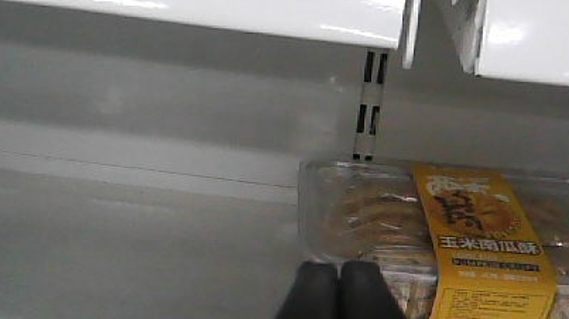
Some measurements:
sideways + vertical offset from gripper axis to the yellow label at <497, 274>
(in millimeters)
right by 98 millimeters; down by 159 millimeters
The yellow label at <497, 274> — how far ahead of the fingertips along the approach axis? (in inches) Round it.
around 10 inches
